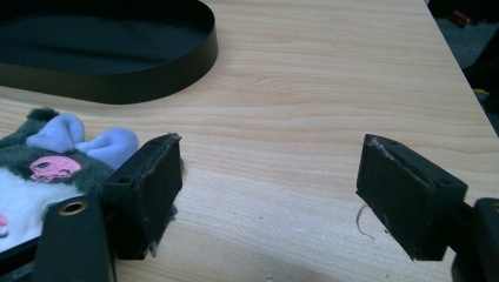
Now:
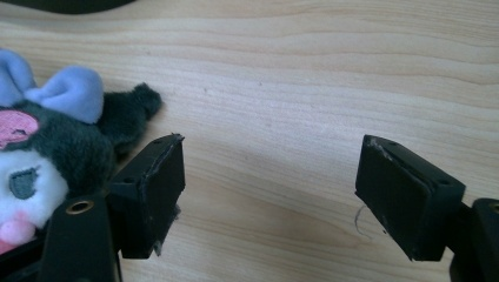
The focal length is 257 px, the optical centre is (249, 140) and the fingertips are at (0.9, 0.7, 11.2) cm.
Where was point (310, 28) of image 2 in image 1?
[311, 113]
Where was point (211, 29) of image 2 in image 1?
[229, 114]
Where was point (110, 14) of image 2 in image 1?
[147, 104]
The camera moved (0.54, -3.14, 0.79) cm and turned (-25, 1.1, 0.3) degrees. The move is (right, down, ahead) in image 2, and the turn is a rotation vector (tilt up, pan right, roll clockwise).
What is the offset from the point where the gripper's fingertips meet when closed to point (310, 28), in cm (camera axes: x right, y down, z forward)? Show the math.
Match in image 1: (311, 113)
Lens distortion: small
Without the rotation = (311, 113) rotated by (25, -1.1, -0.3) degrees = (315, -14)
Parallax in y = -14 − 28 = -42 px
Pixels from centre = -14 − 140 = -154 px
Depth = (focal length × move down − pixels from centre × move ahead) / parallax = (257 × (-3.14) − (-154) × 0.79) / (-42) = (-806.98 − (-121.66)) / (-42) = -685.32 / (-42) = 16.3 cm
Right of the camera = (x − centre x) × depth / focal length = (310 − 249) × 16.3 / 257 = 3.9 cm
Down from the camera = (y − centre y) × depth / focal length = (28 − 140) × 16.3 / 257 = -7.1 cm
From the fingertips = (right, down, depth) − fingertips = (3.9, -7.1, 16.3) − (0.9, 0.7, 11.2) = (3.0, -7.8, 5.1) cm
If I closed now, would that point be between the fingertips? no
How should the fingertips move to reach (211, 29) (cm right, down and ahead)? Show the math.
Match in image 1: (229, 114)
Lens distortion: small
Without the rotation = (229, 114) rotated by (25, -1.1, -0.3) degrees = (220, -13)
Parallax in y = -13 − 29 = -42 px
Pixels from centre = -13 − 140 = -153 px
Depth = (focal length × move down − pixels from centre × move ahead) / parallax = (257 × (-3.14) − (-153) × 0.79) / (-42) = (-806.98 − (-120.87)) / (-42) = -686.11 / (-42) = 16.3 cm
Right of the camera = (x − centre x) × depth / focal length = (211 − 249) × 16.3 / 257 = -2.4 cm
Down from the camera = (y − centre y) × depth / focal length = (29 − 140) × 16.3 / 257 = -7.0 cm
From the fingertips = (right, down, depth) − fingertips = (-2.4, -7.0, 16.3) − (0.9, 0.7, 11.2) = (-3.3, -7.7, 5.1) cm
If I closed now, would that point be between the fingertips? no
